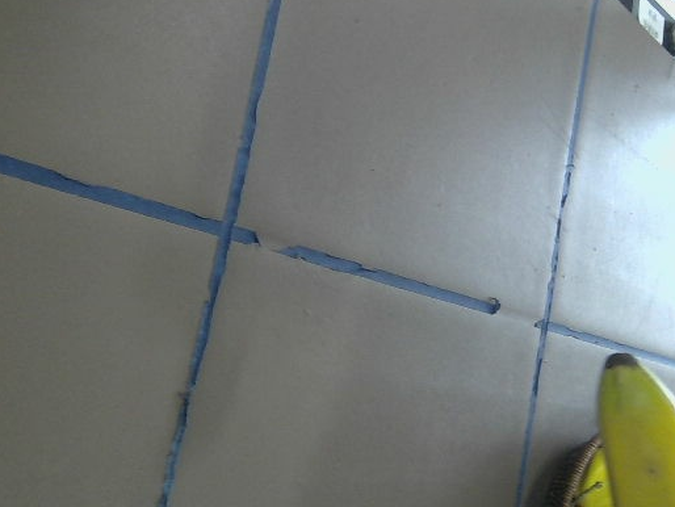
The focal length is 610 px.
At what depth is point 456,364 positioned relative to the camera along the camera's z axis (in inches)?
21.89

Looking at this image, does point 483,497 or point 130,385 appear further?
point 483,497

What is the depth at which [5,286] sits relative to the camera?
0.315 meters

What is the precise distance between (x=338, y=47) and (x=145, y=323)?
0.817ft

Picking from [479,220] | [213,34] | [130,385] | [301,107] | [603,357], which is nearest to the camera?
[130,385]

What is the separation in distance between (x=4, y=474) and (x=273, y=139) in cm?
26.1

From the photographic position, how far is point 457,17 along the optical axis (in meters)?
0.551

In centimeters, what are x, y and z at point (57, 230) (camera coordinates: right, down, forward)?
(-15.5, -1.3, 33.2)

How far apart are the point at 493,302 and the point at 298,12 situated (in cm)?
32.1

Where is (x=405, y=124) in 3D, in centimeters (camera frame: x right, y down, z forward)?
(5.6, -10.7, 51.0)

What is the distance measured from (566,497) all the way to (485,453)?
100 millimetres

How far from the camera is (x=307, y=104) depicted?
0.444 meters

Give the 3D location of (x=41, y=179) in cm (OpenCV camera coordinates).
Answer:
(-16.1, -4.0, 32.6)

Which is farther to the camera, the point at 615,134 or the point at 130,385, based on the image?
the point at 615,134

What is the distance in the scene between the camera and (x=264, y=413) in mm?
422

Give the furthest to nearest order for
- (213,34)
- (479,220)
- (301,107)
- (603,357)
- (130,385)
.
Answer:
(603,357)
(479,220)
(301,107)
(213,34)
(130,385)

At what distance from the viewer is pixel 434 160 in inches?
21.04

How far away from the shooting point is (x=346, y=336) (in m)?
0.470

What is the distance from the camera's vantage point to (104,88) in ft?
1.143

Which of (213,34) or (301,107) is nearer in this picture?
(213,34)

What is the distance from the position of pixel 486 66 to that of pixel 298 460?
39.1 centimetres

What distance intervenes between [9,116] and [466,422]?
0.447m

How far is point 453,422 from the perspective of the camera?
0.556m
